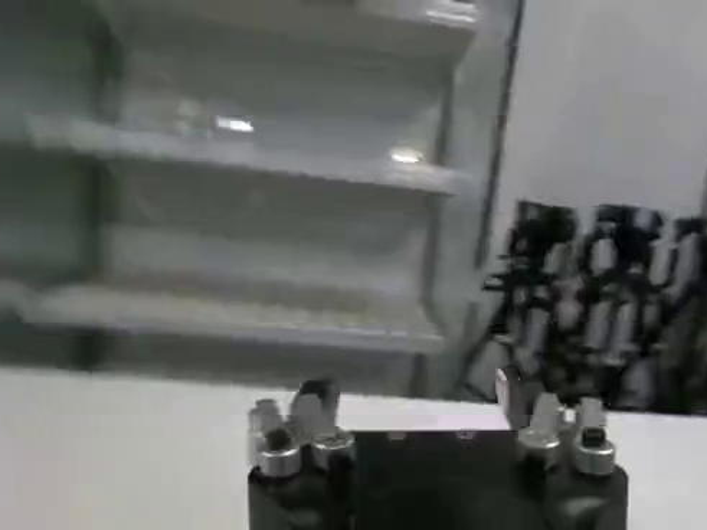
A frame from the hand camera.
> From the camera's point of view, how much farther is the shelves at (x=219, y=216) than the point at (x=596, y=238)? I need it in feet. Leave out the unit.
0.6
> Which sits further from the lens, the point at (x=120, y=176) or the point at (x=599, y=154)?
point at (x=599, y=154)
> depth from camera for the tripods at (x=651, y=304)
I need it in feet. Leave out the unit.
4.6
> How far from the shelves at (x=219, y=216) is the tripods at (x=651, y=304)? I need it in feet. Leave out the unit.
4.3
> closer one? the point at (x=267, y=90) / the point at (x=549, y=310)
point at (x=549, y=310)
> Please report the distance between the lens and the point at (x=533, y=88). I need it in feet. Leave out the unit.
5.0
> what is distance of the point at (x=432, y=231) to the camera
I need it in feet. Leave out the unit.
4.5
> What's the spatial distance between the point at (x=533, y=88) and the point at (x=549, y=310)? I need it in feet. Leave out the unit.
2.7
